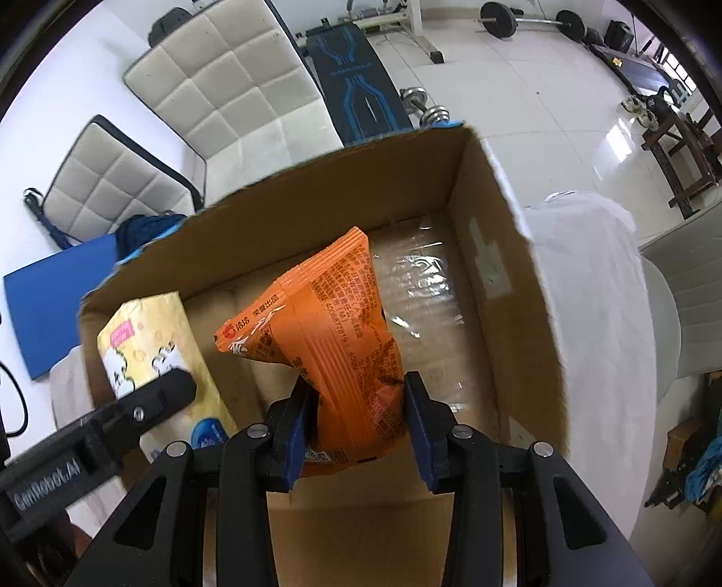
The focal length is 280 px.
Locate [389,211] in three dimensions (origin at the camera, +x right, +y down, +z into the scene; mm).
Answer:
(22, -68, 192)

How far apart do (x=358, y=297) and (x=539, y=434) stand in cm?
12.7

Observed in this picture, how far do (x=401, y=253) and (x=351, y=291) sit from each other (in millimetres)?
126

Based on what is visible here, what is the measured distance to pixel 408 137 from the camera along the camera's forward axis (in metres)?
0.114

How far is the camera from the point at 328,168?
0.414ft

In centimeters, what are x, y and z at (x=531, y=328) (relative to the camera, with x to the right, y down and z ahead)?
(8.4, 1.1, 11.6)

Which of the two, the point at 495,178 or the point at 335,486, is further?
the point at 335,486

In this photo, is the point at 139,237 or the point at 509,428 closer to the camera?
the point at 509,428

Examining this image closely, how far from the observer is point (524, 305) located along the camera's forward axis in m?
0.120

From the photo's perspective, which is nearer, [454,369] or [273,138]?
[454,369]

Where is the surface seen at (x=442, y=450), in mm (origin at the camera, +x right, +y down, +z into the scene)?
(24, 41, 70)

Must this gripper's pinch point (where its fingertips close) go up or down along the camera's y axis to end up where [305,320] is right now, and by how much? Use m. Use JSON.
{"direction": "up", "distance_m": 0.031}

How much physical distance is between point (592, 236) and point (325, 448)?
277 mm

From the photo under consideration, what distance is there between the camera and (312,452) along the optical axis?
101 millimetres

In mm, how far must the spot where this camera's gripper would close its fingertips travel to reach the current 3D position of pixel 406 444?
117

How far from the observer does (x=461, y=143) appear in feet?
0.401

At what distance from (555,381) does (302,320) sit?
0.370ft

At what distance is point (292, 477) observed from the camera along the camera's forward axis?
0.220 feet

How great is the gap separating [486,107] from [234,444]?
1.435 metres

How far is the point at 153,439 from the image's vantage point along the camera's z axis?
0.102m

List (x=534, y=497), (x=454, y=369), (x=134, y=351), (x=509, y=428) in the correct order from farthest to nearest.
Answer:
(x=454, y=369)
(x=509, y=428)
(x=134, y=351)
(x=534, y=497)

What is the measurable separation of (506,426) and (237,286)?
0.259 metres

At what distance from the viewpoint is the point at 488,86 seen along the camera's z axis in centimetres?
94.5

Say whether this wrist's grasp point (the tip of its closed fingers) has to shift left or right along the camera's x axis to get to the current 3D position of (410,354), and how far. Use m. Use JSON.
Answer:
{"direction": "right", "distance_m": 0.039}

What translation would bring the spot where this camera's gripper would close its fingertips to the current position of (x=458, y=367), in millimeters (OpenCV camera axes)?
(76, 12, 74)

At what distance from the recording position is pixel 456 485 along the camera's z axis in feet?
0.201

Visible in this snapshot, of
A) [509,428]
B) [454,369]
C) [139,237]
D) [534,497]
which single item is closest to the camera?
[534,497]
